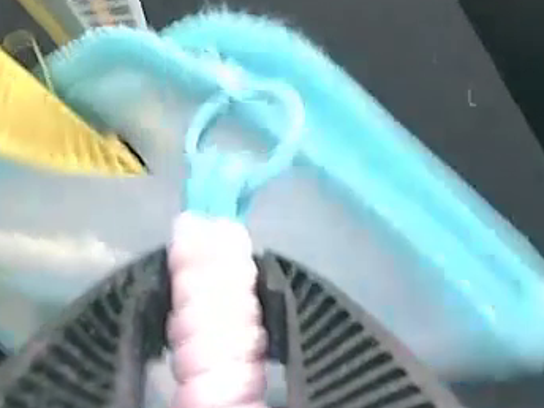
[request] From where this photo was taken, how far away is the point at column 62, row 332? A rough figure will do.
[reply] approximately 10 cm
[request] How far back from the lens is the point at column 196, row 301? A rough figure will do.
[reply] approximately 12 cm
[request] How far away does the point at column 481, row 75 sit from the point where this was shot? A rough figure will do.
[reply] approximately 56 cm
